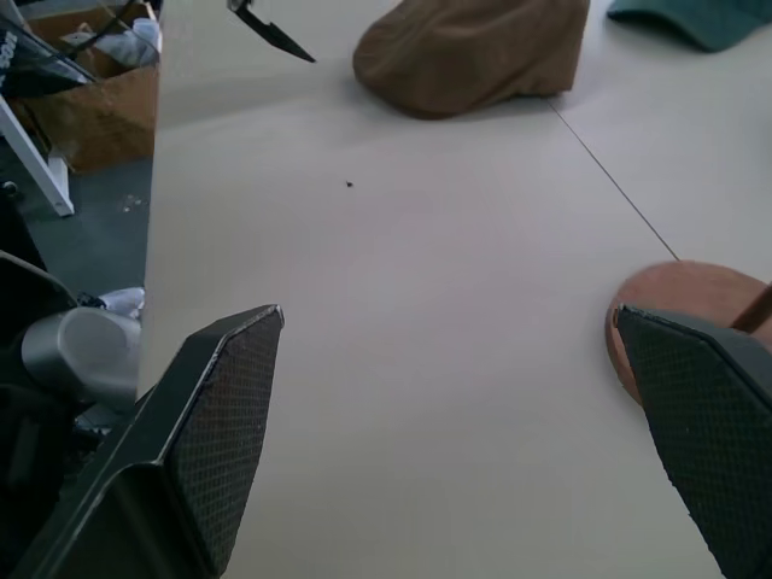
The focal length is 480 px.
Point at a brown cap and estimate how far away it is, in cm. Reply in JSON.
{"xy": [438, 59], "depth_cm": 43.5}
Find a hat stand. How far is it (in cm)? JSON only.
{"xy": [717, 294], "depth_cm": 31.2}
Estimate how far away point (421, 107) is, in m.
0.457
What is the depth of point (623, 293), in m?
0.316
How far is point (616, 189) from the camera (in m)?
0.396
